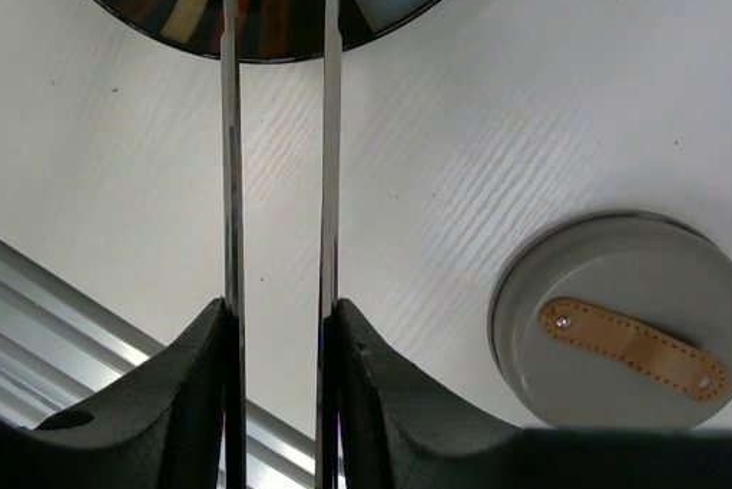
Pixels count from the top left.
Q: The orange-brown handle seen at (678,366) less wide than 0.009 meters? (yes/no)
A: No.
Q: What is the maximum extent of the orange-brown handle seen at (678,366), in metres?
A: 0.082
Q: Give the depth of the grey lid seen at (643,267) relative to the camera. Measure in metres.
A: 0.230
